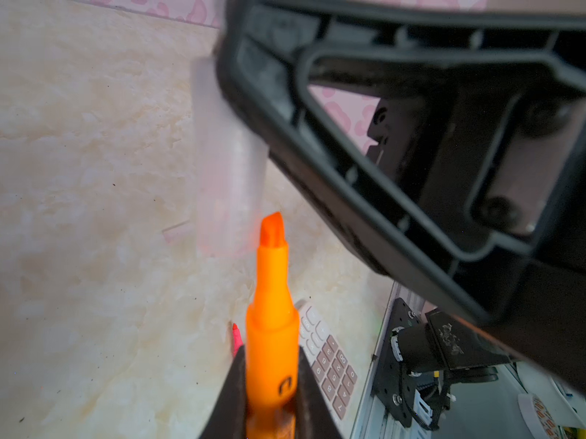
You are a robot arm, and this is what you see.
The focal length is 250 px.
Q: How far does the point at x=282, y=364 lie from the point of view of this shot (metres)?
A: ~0.066 metres
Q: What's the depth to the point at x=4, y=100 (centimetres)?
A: ~23.1 centimetres
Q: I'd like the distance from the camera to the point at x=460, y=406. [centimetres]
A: ~47.1 centimetres
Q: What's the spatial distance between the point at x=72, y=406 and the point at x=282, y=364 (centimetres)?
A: ~21.6 centimetres
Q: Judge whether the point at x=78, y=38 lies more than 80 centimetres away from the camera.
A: no
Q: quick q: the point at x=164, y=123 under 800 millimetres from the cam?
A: yes
